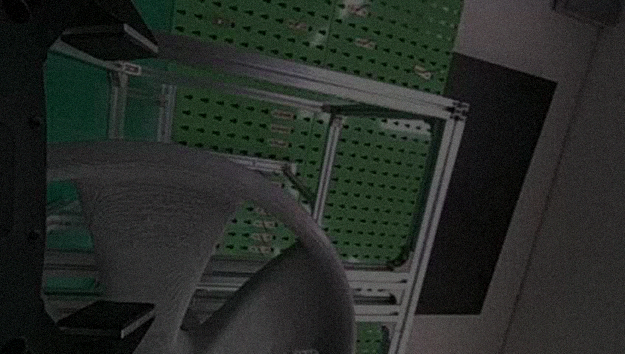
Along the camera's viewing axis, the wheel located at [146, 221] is 0.18 metres out.
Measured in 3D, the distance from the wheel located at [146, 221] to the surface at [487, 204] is 1.62 metres.
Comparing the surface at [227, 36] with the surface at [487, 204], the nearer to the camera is the surface at [227, 36].
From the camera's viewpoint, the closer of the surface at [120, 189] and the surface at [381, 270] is the surface at [120, 189].
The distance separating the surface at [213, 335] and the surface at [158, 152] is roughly 0.13 metres.
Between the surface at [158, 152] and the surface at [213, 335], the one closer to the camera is the surface at [158, 152].
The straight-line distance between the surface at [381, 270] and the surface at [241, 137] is 0.84 metres.
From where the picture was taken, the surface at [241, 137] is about 1.09 metres away.
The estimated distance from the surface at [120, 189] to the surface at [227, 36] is 0.98 metres.
